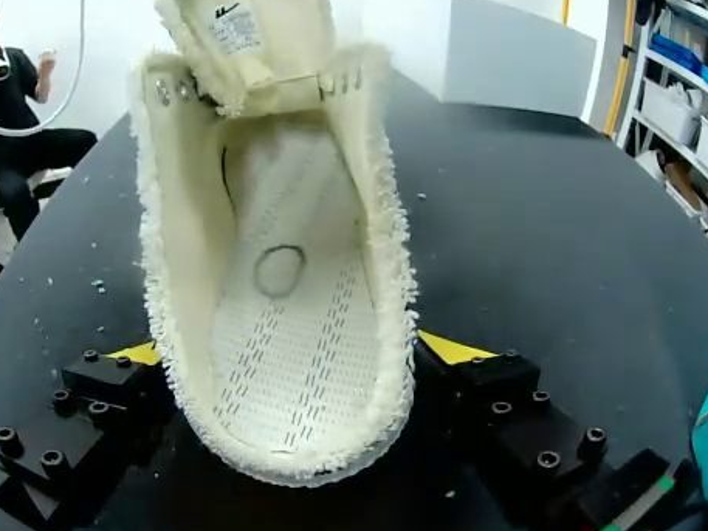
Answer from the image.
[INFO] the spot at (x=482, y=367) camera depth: 0.081 m.
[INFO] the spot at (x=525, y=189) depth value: 0.226 m.
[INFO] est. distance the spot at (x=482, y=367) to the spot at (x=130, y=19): 1.624 m.
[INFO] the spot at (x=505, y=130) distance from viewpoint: 0.309 m.
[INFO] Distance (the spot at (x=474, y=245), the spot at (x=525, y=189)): 0.094 m.
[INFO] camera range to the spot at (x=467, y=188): 0.219 m.
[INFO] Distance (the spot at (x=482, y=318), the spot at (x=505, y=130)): 0.258 m.
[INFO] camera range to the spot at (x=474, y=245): 0.178 m.
